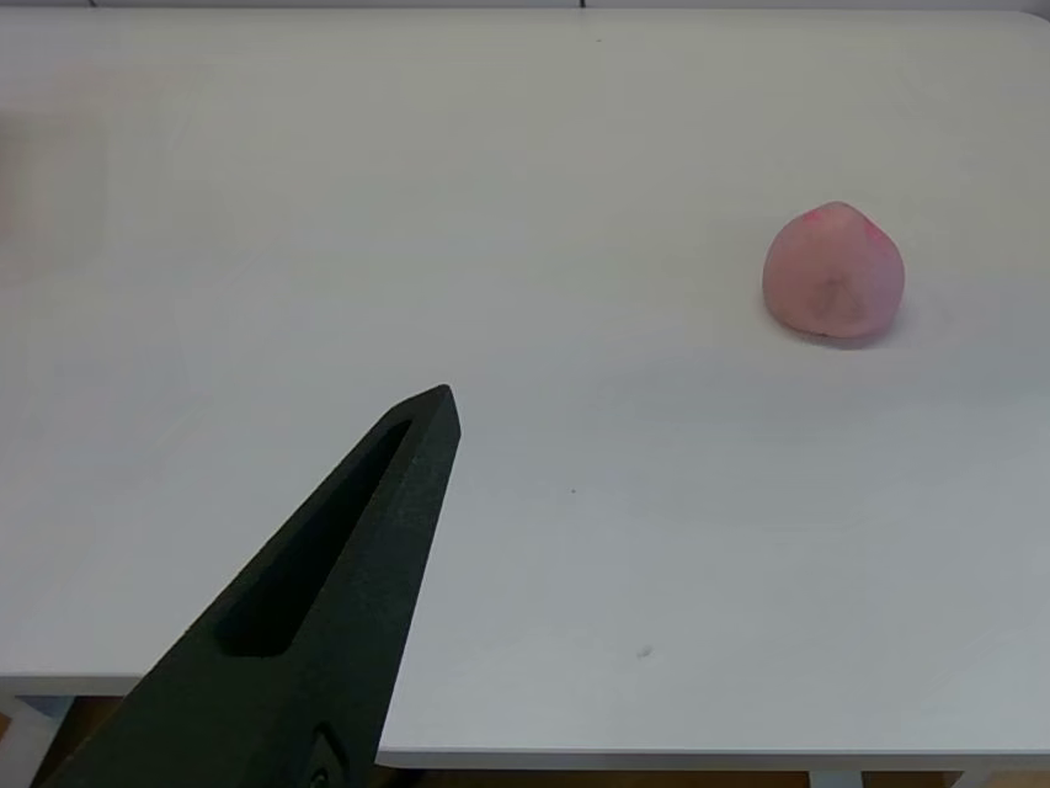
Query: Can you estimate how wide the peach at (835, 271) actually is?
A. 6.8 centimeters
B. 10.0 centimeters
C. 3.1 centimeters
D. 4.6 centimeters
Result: A
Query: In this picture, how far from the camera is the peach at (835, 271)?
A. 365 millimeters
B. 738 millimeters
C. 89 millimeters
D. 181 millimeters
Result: A
